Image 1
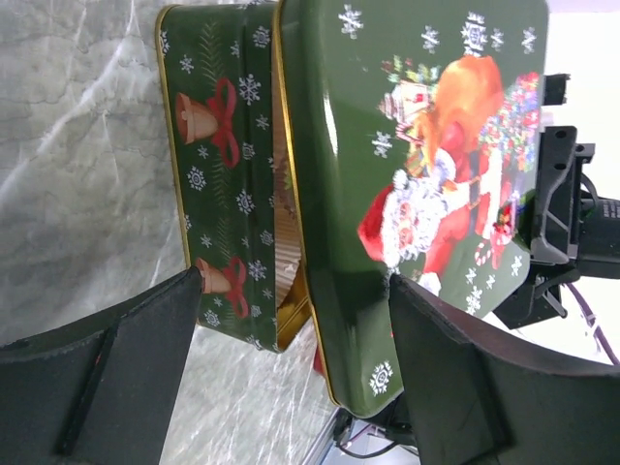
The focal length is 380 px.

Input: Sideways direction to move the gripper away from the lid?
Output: Left.
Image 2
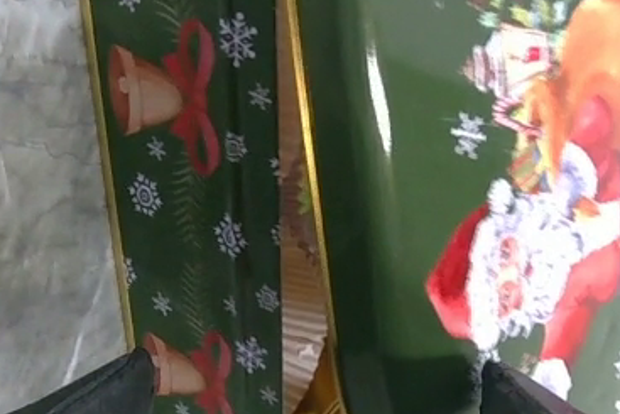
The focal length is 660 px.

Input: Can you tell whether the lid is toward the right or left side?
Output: Right.
